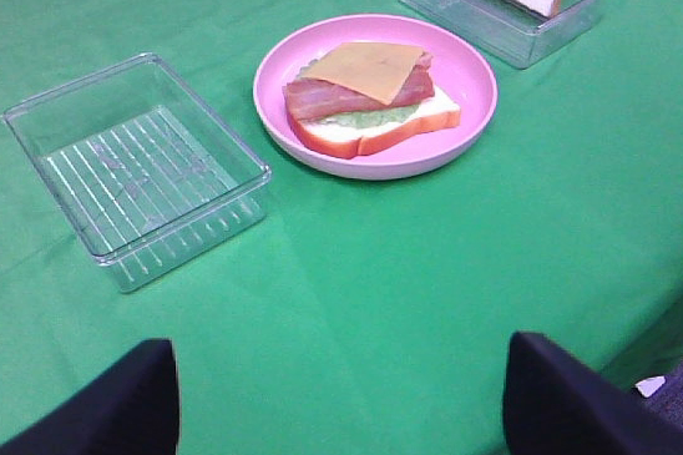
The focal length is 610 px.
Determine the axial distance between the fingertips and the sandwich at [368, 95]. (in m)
Roughly 0.419m ahead of the tips.
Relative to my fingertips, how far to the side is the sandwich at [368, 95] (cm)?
3.1cm to the right to line up with the sandwich at [368, 95].
